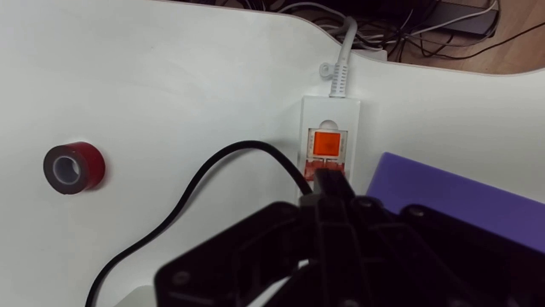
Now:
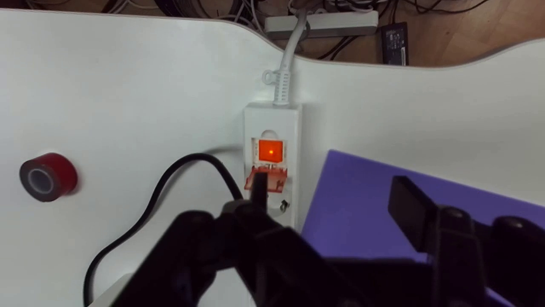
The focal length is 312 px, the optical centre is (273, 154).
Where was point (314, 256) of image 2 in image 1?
on the gripper
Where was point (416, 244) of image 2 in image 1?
on the gripper
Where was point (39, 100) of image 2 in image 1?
[78, 85]
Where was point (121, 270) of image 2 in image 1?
[135, 279]
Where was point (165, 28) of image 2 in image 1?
[224, 18]
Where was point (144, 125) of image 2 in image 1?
[187, 116]
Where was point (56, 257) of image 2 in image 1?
[62, 262]
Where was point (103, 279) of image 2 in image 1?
[111, 294]
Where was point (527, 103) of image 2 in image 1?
out of view
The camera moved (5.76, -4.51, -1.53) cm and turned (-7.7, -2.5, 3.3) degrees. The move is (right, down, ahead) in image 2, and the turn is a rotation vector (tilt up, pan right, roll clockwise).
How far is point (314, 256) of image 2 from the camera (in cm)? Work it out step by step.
Match in image 1: it moves with the camera, so can't triangulate
Depth ≈ 8.9 cm
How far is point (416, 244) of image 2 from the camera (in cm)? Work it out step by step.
Match in image 1: it moves with the camera, so can't triangulate
Depth ≈ 13.8 cm
